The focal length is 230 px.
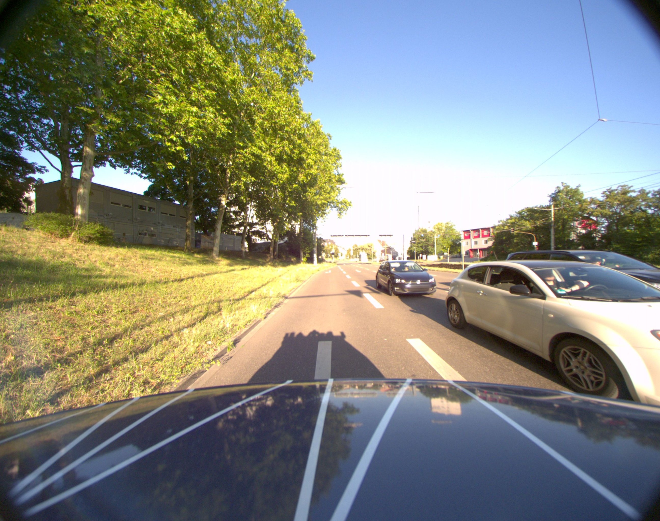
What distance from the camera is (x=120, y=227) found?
2389cm

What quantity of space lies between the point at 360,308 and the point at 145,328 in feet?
19.1

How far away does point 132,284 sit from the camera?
7.98 metres

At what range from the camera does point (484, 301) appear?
13.1 feet

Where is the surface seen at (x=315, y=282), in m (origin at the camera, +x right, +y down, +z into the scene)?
(-1.16, 1.42, 17.27)

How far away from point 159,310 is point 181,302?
1158 mm

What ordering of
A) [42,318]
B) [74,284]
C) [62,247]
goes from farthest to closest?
1. [62,247]
2. [74,284]
3. [42,318]

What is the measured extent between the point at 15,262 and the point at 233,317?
620cm

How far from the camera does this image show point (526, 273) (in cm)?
360

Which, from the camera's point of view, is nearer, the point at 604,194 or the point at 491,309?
the point at 491,309

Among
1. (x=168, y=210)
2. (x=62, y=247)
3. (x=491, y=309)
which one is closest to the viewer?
(x=491, y=309)

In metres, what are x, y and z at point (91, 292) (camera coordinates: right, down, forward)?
(-6.35, 0.79, 6.14)

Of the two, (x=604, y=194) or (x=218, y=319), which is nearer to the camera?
(x=218, y=319)

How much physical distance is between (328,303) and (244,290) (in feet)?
16.0

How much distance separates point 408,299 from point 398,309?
2029mm

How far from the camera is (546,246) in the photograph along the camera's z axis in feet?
154

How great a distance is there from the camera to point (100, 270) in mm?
8357

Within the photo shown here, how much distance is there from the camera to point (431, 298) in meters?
9.35

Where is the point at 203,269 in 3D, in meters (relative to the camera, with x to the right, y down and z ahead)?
(-7.99, 0.38, 14.49)

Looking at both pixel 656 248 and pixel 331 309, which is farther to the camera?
pixel 656 248

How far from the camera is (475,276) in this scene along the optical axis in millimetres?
4632

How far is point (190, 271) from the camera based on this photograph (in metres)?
12.4

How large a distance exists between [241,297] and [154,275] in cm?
414
